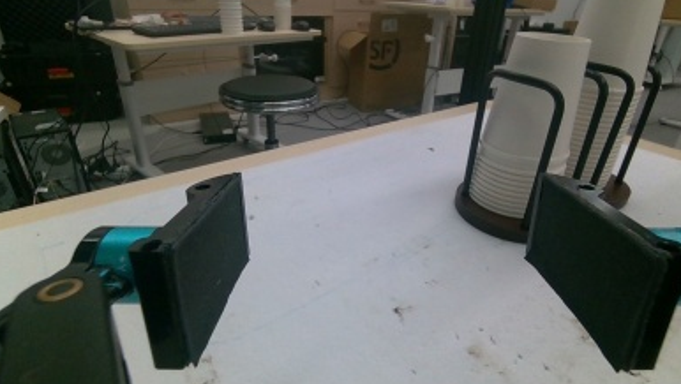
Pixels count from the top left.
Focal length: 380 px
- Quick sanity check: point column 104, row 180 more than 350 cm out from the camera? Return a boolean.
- false
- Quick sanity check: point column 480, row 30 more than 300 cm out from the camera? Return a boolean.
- false
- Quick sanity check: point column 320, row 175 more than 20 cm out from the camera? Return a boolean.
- true
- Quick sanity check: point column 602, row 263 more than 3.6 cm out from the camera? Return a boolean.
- true
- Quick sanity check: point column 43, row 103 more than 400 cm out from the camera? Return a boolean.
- false
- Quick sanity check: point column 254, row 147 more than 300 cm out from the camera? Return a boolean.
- false
